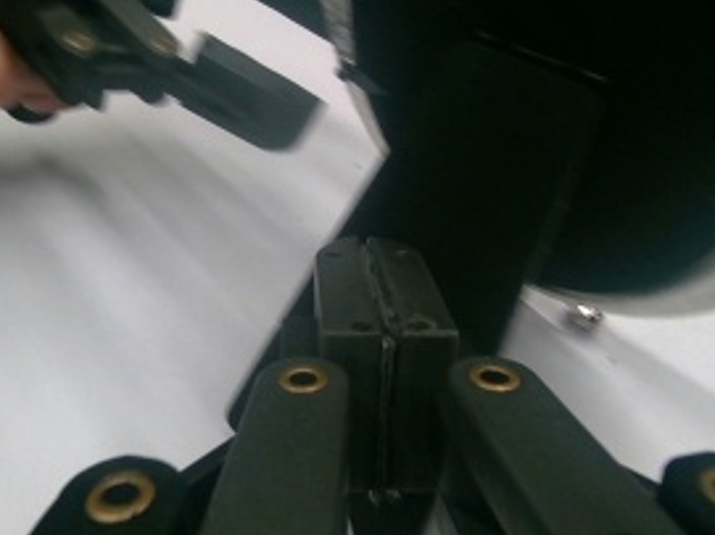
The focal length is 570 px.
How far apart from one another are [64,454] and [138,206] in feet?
0.373

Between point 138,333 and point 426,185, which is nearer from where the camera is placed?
point 426,185

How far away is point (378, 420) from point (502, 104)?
0.274 ft

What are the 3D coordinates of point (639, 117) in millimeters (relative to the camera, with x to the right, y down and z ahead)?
(66, -35, 138)

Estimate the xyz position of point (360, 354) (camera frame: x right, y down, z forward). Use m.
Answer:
(0.000, 0.012, 0.081)

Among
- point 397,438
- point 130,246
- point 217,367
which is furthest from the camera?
point 130,246

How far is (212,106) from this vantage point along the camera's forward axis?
16.9cm

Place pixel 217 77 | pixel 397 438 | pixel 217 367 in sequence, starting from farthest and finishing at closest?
1. pixel 217 367
2. pixel 217 77
3. pixel 397 438

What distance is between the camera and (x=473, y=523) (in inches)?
2.78

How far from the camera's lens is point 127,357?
19.2cm

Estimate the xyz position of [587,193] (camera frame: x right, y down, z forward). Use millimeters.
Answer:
(61, -20, 158)

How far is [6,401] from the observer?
0.178 meters

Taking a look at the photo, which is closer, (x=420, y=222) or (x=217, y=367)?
(x=420, y=222)

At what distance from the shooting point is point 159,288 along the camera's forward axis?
0.699ft

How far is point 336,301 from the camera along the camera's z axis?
8.7 cm

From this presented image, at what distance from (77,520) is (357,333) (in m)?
0.041

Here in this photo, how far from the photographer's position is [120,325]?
0.658ft

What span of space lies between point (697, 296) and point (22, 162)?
0.911 feet

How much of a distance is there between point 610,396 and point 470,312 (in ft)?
0.349

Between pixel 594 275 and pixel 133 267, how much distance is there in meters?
0.164

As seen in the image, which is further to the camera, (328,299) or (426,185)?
(426,185)

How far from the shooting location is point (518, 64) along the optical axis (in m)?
0.137

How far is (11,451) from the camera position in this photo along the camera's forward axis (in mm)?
166
